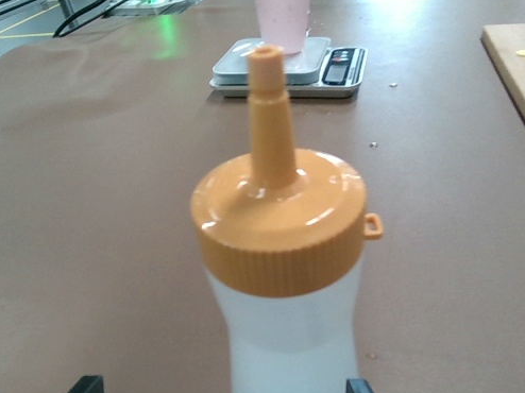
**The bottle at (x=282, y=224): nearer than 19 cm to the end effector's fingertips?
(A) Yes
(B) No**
A

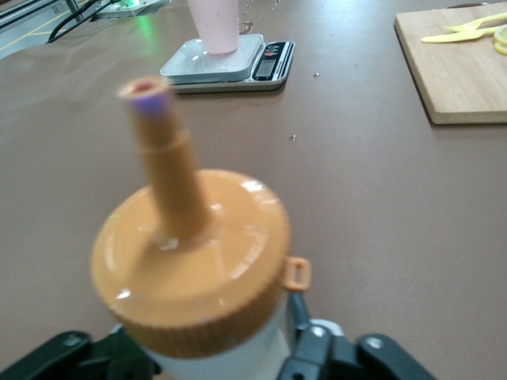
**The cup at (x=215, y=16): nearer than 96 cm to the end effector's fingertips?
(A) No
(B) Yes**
B

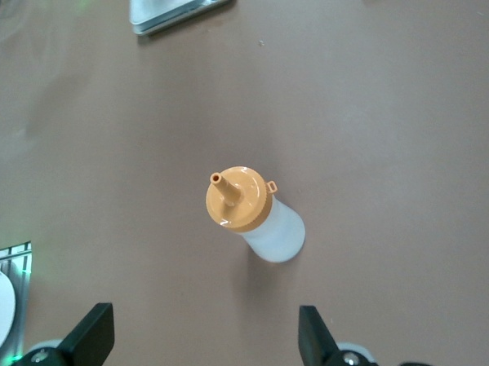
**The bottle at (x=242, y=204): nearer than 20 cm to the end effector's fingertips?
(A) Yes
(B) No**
A

